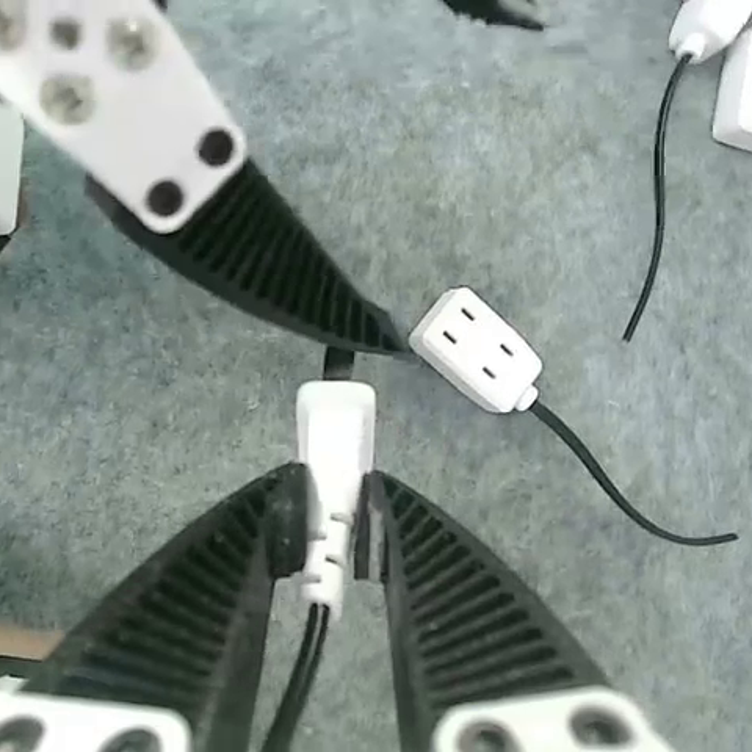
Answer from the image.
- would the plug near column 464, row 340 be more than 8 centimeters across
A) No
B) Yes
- A) No
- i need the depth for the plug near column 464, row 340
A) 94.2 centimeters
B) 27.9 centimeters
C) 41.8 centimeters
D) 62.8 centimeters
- B) 27.9 centimeters
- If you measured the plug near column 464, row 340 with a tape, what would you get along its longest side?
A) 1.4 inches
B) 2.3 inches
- B) 2.3 inches
